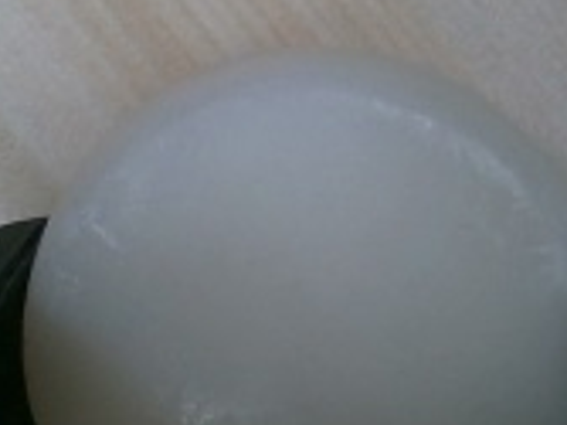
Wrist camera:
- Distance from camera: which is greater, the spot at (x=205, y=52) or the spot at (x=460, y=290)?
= spot at (x=205, y=52)
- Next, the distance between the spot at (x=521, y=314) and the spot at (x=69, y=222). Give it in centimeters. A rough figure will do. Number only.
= 5
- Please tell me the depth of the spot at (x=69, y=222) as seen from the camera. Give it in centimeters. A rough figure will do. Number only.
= 8
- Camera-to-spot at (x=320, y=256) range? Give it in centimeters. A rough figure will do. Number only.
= 7
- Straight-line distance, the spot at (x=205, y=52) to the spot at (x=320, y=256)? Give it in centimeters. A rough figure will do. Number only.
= 5
